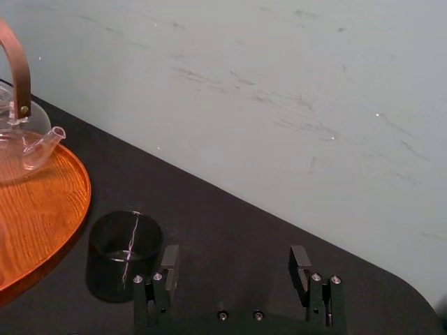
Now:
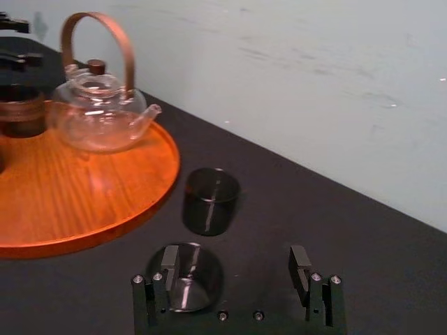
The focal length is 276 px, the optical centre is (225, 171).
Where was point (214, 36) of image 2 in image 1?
[143, 51]
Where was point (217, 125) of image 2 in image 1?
[146, 151]
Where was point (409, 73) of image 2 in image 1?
[347, 107]
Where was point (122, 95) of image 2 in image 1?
[12, 114]
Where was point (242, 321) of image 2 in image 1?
on the gripper
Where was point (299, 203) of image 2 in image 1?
[237, 245]
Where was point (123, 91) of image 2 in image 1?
[12, 107]
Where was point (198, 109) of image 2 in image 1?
[125, 132]
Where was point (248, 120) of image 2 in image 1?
[182, 147]
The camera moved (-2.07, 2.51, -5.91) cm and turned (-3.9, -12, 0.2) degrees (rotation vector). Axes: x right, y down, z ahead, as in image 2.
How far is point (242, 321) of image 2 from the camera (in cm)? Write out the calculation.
In image 1: it moves with the camera, so can't triangulate
Depth ≈ 12.4 cm
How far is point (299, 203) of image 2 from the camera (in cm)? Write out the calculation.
In image 1: (237, 245)
Lens distortion: small
Without the rotation = (237, 245) rotated by (3.9, 12, -0.2) degrees = (296, 227)
Parallax in y = 227 - 203 = 24 px
Pixels from centre = 227 - 171 = 56 px
Depth = (focal length × move down - pixels from centre × move ahead) / parallax = (276 × 2.51 - 56 × (-5.91)) / 24 = (692.76 - (-330.96)) / 24 = 1023.72 / 24 = 42.7 cm
